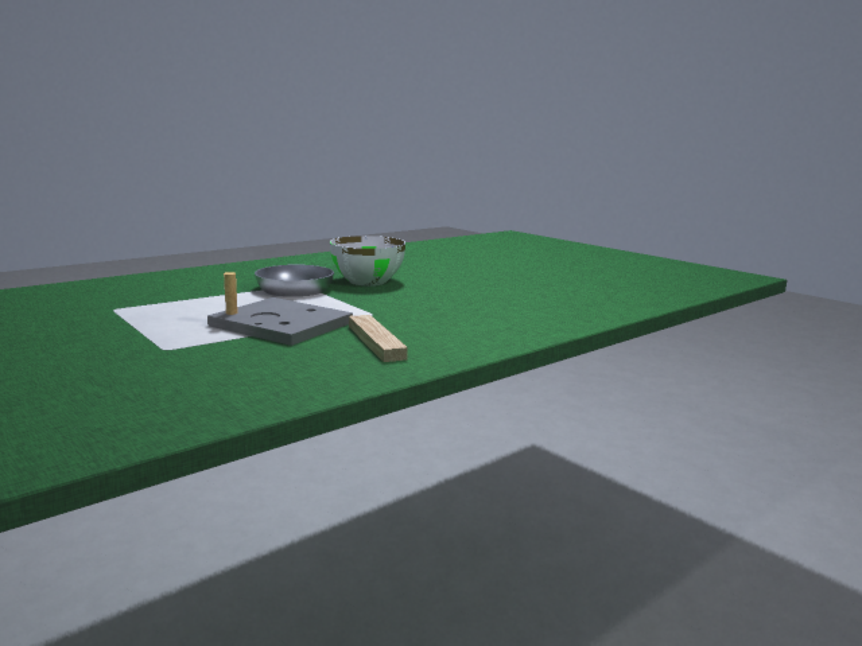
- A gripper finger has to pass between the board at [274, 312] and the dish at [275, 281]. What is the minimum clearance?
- 6.0 cm.
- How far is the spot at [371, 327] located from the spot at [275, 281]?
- 29.9 cm.
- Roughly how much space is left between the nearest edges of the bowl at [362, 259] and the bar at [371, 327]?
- 24.0 cm.
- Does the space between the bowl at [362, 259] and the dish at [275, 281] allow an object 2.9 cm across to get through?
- No.
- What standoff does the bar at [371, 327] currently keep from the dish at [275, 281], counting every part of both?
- 20.0 cm.
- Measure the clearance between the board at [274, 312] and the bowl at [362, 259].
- 18.6 cm.
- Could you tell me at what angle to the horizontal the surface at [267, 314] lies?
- 1 deg.
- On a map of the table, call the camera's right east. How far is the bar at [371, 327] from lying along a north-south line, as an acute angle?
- 22 deg.
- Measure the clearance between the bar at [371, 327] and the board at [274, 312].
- 0.9 cm.
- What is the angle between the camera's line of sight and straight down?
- 74 deg.
